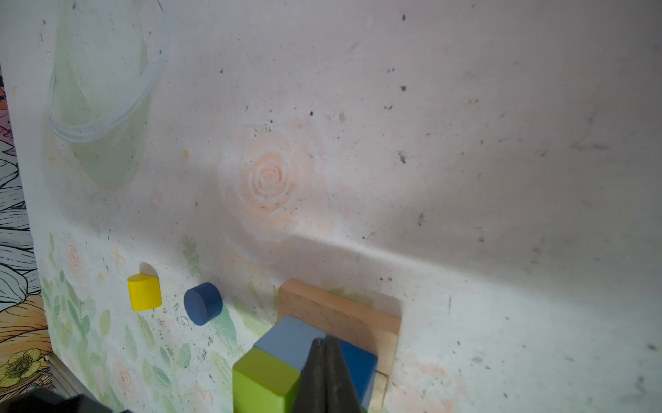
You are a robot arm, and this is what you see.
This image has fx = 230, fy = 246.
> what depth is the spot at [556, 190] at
0.093 m.
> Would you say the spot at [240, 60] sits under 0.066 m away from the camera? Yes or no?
No.
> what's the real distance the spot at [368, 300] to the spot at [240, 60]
0.166 m.
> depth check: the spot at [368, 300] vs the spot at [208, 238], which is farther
The spot at [208, 238].
